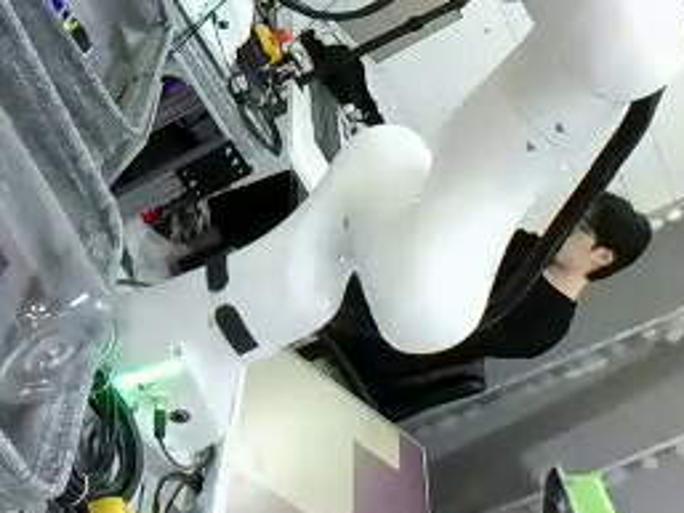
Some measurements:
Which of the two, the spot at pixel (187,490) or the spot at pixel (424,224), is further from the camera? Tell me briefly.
The spot at pixel (187,490).
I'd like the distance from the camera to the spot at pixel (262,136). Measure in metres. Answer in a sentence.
The depth is 2.054 meters.
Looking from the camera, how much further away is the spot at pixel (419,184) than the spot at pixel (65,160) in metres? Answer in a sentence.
It's 0.258 meters farther away.
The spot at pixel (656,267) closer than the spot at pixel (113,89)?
No.
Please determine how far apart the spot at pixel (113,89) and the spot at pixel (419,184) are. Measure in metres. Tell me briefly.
Estimated: 0.292 meters.
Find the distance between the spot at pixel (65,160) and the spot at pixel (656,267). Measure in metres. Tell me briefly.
Somewhere around 3.495 meters.
